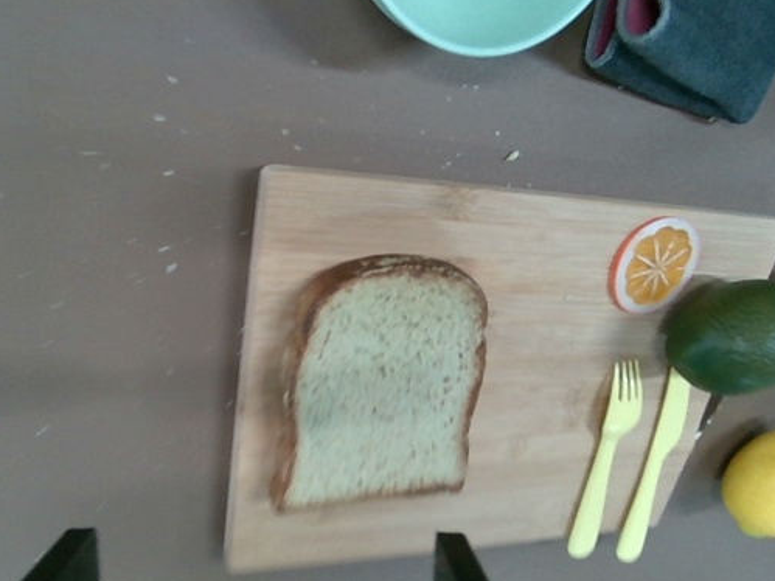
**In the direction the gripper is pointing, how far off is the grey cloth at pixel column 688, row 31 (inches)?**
5 inches

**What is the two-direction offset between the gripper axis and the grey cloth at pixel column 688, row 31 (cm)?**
right 18 centimeters, then up 18 centimeters

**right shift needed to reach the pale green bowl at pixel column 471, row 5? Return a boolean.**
true

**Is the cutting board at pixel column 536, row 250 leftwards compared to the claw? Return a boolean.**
false

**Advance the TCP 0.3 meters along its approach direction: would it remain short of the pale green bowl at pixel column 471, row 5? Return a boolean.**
false

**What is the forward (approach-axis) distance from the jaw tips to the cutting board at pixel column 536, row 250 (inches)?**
7 inches

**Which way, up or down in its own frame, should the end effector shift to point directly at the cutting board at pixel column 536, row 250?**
up

